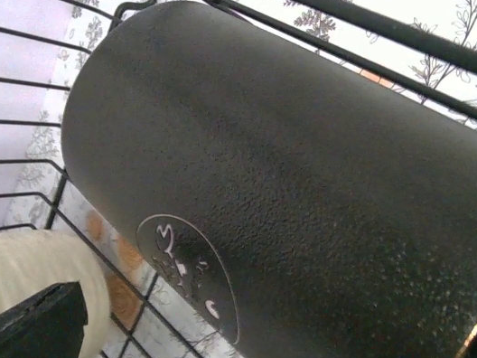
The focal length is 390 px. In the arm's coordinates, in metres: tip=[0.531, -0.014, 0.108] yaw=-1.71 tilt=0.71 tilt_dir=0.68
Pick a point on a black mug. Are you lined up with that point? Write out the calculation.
Black mug: pixel (331, 214)
Spot straight below the gripper: (256, 301)
Gap right in the picture ≈ 0.024 m
Gap up in the picture ≈ 0.024 m
Picture right, in the arm's axes = (cos(yaw), sin(yaw)) = (cos(-1.71), sin(-1.71)) = (-0.139, -0.990)
Picture up, in the arm's axes = (-sin(yaw), cos(yaw)) = (0.990, -0.139)
Move = gap right · picture right + gap up · picture up = 0.024 · (-0.139, -0.990) + 0.024 · (0.990, -0.139) = (0.020, -0.027) m
Target = tip + move = (0.531, -0.014) + (0.020, -0.027) = (0.551, -0.041) m
Distance to move = √(0.020² + (-0.027)²) = 0.034 m
Lined up (within 0.02 m)? 0.034 ≥ 0.02, so no
